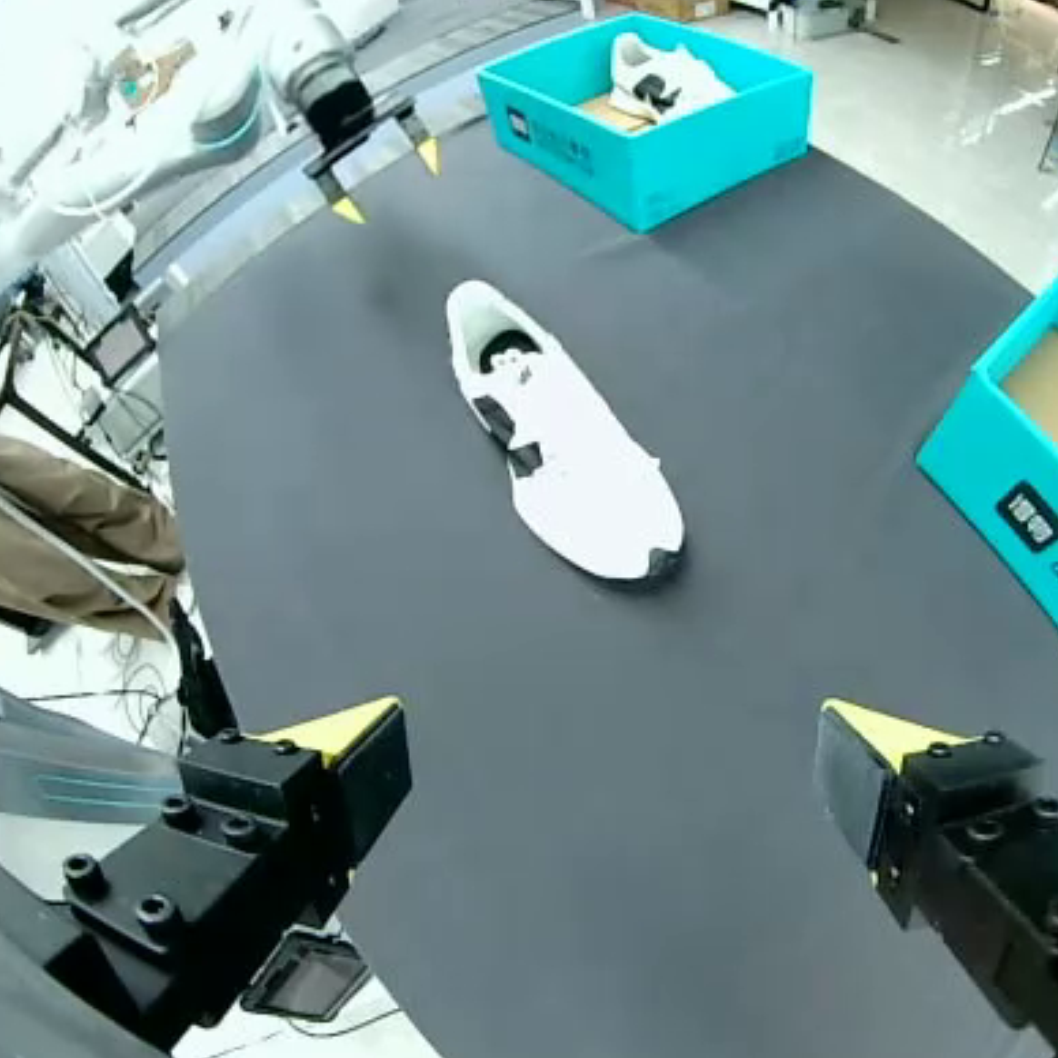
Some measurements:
Input: What width must the gripper clear to close on the sneaker? Measure in centimetres. Number only.
Output: 9.6
Input: Tell me the distance from the camera to the sneaker. Measure in centimetres. Number only.
Output: 44.4
